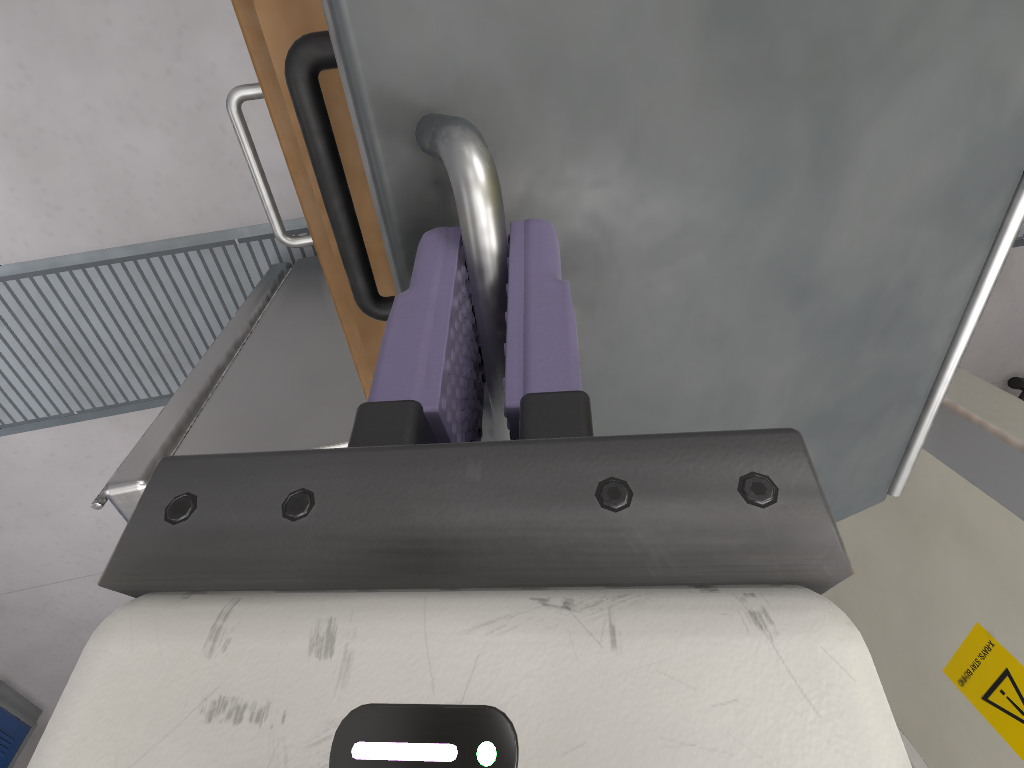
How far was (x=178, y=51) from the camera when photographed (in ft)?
3.294

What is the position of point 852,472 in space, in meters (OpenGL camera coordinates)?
(0.204, -0.053, -0.292)

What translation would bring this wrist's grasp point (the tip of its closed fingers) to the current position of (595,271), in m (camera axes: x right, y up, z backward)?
(0.032, 0.011, -0.034)

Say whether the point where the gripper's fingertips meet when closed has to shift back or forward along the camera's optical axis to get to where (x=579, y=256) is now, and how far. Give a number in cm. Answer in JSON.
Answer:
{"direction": "forward", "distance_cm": 2.9}

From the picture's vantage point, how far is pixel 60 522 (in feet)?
5.080

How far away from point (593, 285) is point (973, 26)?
0.524 ft

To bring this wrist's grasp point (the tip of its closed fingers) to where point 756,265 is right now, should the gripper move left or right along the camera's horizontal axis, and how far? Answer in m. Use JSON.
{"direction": "right", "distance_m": 0.097}

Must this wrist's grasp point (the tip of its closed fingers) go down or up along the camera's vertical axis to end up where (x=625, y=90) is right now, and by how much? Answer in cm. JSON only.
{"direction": "up", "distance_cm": 5.6}

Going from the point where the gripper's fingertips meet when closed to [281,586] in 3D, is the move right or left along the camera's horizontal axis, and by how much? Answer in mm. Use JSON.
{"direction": "left", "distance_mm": 26}

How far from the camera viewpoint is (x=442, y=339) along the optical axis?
9.3 centimetres

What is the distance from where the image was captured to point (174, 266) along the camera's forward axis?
3.983ft

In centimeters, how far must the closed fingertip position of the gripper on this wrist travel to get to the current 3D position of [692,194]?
8.0

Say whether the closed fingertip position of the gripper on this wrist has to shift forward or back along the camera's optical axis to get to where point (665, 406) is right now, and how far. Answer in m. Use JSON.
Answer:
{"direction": "forward", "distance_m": 0.077}

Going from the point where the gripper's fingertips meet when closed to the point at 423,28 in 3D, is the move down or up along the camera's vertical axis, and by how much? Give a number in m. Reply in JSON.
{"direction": "up", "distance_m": 0.057}

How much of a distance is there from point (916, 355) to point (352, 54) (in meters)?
0.293

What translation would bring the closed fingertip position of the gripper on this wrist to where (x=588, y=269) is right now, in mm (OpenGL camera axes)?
(29, 11, -32)

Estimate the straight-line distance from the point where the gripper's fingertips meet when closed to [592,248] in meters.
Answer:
0.045

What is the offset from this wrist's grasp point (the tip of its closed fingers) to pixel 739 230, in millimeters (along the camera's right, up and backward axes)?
(86, 29, -46)

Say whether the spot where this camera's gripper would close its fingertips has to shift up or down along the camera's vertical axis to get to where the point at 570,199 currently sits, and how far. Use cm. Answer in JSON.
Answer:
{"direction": "up", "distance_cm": 2.9}

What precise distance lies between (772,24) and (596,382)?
0.400ft
